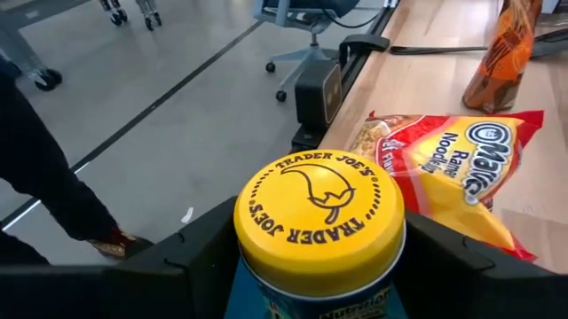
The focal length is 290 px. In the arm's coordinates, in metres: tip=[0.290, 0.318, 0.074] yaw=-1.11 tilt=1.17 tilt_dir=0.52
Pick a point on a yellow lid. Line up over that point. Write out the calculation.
Yellow lid: at (320, 221)
Where the gripper would land: (311, 209)
Error right in the picture ≈ 0.002 m
Error up in the picture ≈ -0.025 m
Picture right, in the arm's axes = (cos(yaw), sin(yaw)) = (cos(-1.11), sin(-1.11)) = (0.445, -0.896)
Picture up, in the arm's axes = (-sin(yaw), cos(yaw)) = (0.896, 0.445)
Move = error right · picture right + error up · picture up = 0.002 · (0.445, -0.896) + (-0.025) · (0.896, 0.445) = (-0.022, -0.013) m
New position = tip + move = (0.290, 0.318) + (-0.022, -0.013) = (0.268, 0.305) m
Distance to move = √((-0.022)² + (-0.013)²) = 0.026 m
Already lined up (within 0.02 m)? 0.026 ≥ 0.02, so no
